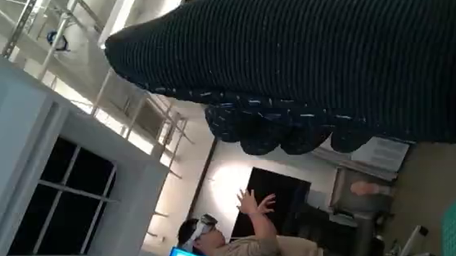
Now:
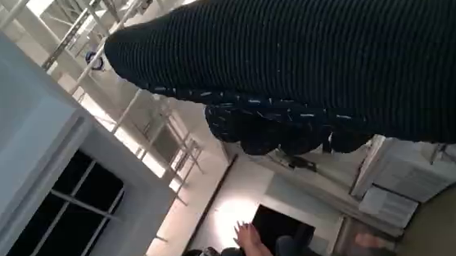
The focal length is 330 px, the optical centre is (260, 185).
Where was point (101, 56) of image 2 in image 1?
[63, 35]
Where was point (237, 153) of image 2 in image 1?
hidden
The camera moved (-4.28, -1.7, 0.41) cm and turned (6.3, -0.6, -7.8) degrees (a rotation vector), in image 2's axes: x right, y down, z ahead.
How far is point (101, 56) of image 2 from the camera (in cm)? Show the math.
Match in image 1: (63, 35)
Lens distortion: small
Corrected for the turn = (63, 35) rotated by (-6.3, 0.6, 7.8) degrees = (95, 54)
Disparity in x = 95 - 101 = -6 px, too small to triangulate
Estimated depth ≈ 257.8 cm
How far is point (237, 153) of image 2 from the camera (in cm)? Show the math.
Match in image 1: hidden, so can't triangulate
Estimated depth ≈ 486.2 cm
